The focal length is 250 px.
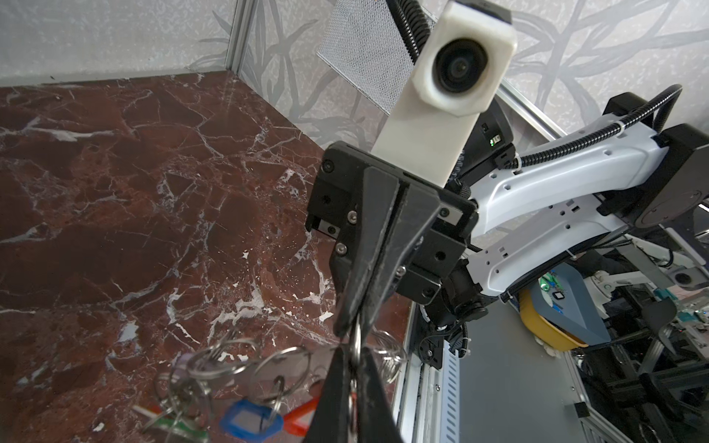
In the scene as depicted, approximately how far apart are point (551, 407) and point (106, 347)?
0.820 metres

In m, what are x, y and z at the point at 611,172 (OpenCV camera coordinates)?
(0.261, -0.045, 0.251)

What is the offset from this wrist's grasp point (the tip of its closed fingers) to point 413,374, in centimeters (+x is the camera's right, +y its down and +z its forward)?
(10.5, 19.8, 33.5)

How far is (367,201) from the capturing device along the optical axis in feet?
0.401

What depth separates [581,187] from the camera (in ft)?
0.855

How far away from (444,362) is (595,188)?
14.52 inches

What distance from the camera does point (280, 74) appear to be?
725 mm

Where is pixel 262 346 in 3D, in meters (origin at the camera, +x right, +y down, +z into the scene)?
(-0.121, 0.157, 0.332)

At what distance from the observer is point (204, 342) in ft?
0.982

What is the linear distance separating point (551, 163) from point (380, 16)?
51.7cm

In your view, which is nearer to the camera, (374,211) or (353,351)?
(353,351)

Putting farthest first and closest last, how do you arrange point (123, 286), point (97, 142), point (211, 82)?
point (211, 82) → point (97, 142) → point (123, 286)

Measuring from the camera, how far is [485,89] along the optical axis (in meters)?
0.111

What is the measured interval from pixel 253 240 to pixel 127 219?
0.536ft

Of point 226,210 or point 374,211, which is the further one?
point 226,210

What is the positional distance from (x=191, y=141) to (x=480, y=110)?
52.1cm

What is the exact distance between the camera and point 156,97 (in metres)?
0.490

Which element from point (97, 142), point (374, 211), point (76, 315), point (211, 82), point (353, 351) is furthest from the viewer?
point (211, 82)

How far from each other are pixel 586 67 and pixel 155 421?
2.833 ft

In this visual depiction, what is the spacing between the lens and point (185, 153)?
0.451m

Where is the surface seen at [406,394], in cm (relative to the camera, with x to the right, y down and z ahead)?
(8.5, 26.1, 40.0)

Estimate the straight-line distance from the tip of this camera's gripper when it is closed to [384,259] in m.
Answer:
0.040

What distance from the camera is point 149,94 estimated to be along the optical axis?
0.486 meters

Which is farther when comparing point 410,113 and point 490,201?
point 490,201

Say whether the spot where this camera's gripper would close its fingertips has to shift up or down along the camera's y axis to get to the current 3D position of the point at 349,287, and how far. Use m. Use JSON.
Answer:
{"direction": "up", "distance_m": 0.027}

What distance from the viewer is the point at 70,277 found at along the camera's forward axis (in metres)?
0.271

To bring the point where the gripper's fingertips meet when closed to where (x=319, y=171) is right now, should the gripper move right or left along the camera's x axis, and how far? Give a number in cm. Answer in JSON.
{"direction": "left", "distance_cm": 1.9}
